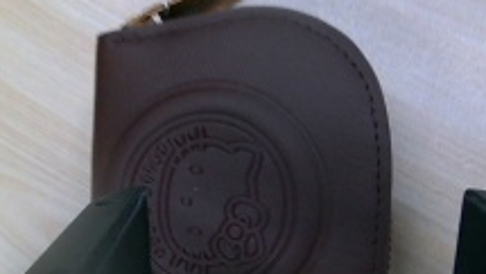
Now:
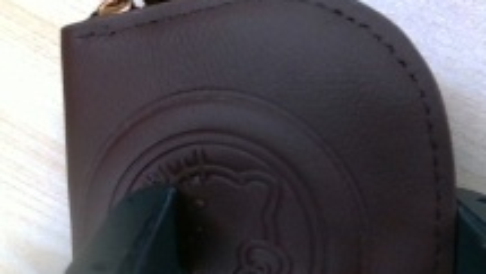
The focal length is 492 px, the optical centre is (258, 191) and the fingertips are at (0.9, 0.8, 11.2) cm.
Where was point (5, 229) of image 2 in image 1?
[24, 201]
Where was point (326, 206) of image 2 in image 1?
[295, 171]
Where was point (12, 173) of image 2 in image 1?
[36, 153]
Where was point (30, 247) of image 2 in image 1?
[44, 217]
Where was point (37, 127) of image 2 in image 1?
[63, 116]
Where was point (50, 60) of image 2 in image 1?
[80, 63]
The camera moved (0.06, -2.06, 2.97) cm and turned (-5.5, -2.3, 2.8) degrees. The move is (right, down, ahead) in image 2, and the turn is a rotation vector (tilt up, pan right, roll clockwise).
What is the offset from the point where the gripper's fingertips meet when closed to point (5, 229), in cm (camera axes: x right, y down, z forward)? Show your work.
Match in image 1: (24, 201)
Lens distortion: small
With the camera's turn undone = (24, 201) rotated by (5.5, 2.3, -2.8) degrees = (47, 165)
Parallax in y = 165 - 229 = -64 px
Pixels from centre = 165 - 191 = -26 px
Depth = (focal length × move down - pixels from centre × move ahead) / parallax = (492 × (-2.06) - (-26) × 2.97) / (-64) = (-1013.52 - (-77.22)) / (-64) = -936.3 / (-64) = 14.6 cm
Right of the camera = (x - centre x) × depth / focal length = (5 - 258) × 14.6 / 492 = -7.5 cm
Down from the camera = (y - centre y) × depth / focal length = (229 - 191) × 14.6 / 492 = 1.1 cm
From the fingertips = (right, down, depth) - fingertips = (-7.5, 1.1, 14.6) - (0.9, 0.8, 11.2) = (-8.4, 0.3, 3.4) cm
Would the fingertips close on that exact spot? no
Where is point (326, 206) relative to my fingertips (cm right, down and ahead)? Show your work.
Match in image 1: (295, 171)
Lens distortion: small
With the camera's turn undone = (295, 171) rotated by (5.5, 2.3, -2.8) degrees = (313, 121)
Parallax in y = 121 - 206 = -85 px
Pixels from centre = 121 - 191 = -70 px
Depth = (focal length × move down - pixels from centre × move ahead) / parallax = (492 × (-2.06) - (-70) × 2.97) / (-85) = (-1013.52 - (-207.9)) / (-85) = -805.62 / (-85) = 9.5 cm
Right of the camera = (x - centre x) × depth / focal length = (326 - 258) × 9.5 / 492 = 1.3 cm
Down from the camera = (y - centre y) × depth / focal length = (206 - 191) × 9.5 / 492 = 0.3 cm
From the fingertips = (right, down, depth) - fingertips = (1.3, 0.3, 9.5) - (0.9, 0.8, 11.2) = (0.4, -0.5, -1.7) cm
Would the fingertips close on that exact spot? maybe
